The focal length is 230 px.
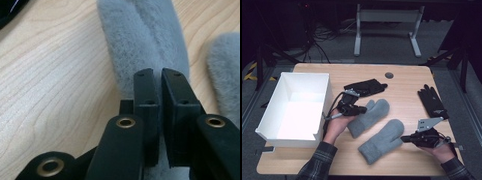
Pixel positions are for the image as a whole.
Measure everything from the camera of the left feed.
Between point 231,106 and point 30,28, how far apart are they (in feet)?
0.599

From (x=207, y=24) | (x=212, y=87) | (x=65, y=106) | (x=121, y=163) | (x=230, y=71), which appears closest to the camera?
(x=121, y=163)

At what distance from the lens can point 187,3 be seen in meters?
0.261

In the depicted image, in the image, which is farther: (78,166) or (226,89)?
(226,89)

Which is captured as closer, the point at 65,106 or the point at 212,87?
the point at 65,106

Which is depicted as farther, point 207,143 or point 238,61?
point 238,61

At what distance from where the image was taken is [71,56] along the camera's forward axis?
0.632ft

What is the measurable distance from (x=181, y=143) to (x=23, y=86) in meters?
0.132

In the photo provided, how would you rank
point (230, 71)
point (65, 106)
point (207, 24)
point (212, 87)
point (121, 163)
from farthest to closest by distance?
point (207, 24) → point (212, 87) → point (230, 71) → point (65, 106) → point (121, 163)

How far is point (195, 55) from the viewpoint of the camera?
0.744 feet

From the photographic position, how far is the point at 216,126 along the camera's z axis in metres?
0.071

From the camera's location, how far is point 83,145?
164mm

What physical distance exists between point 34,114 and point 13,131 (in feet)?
0.057

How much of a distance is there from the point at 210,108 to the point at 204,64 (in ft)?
0.160

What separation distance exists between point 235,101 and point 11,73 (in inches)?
7.09

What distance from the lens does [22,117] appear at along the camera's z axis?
16.3 centimetres

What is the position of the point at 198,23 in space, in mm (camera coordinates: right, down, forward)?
(91, -77, 251)

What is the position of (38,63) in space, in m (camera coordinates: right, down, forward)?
(-0.063, -0.021, 0.184)

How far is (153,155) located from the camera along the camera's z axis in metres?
0.084

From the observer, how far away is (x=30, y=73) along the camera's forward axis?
17.9cm

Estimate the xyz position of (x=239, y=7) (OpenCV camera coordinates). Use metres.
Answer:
(0.159, -0.110, 0.284)

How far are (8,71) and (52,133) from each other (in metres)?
0.059

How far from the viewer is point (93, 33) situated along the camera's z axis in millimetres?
208
